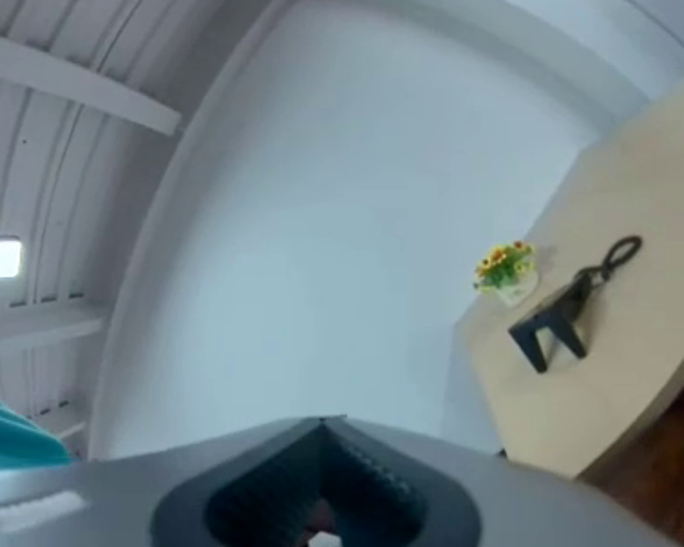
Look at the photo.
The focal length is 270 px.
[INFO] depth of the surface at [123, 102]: 1.06 meters
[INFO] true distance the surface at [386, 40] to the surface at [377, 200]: 0.88 meters
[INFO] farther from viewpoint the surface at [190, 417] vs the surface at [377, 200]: the surface at [190, 417]
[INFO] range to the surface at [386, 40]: 1.19 meters
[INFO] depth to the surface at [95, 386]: 1.82 meters
